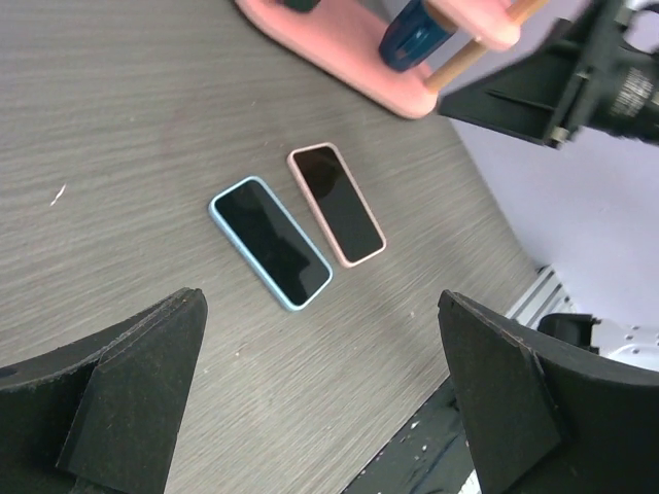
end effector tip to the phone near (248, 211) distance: 31.3cm
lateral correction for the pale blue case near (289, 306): left
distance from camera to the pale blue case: 43.5cm
